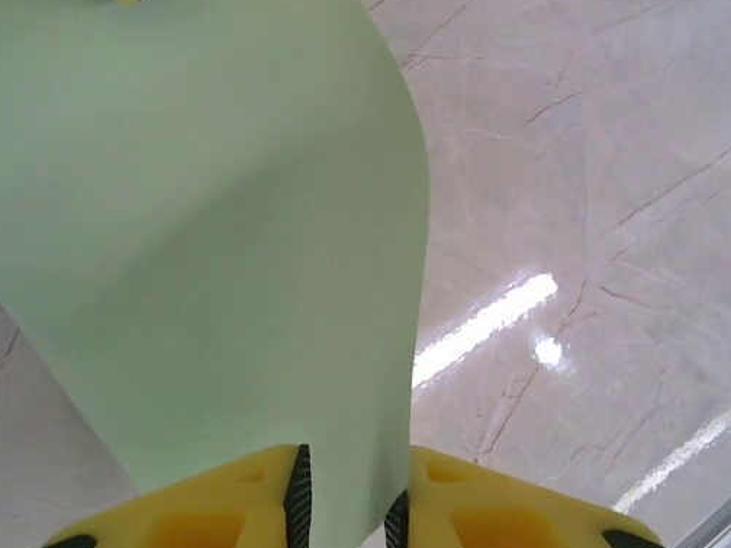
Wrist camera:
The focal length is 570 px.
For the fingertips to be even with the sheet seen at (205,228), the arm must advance 0.050 metres.
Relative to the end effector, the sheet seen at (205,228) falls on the left.
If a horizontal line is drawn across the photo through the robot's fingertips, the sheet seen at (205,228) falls above it.
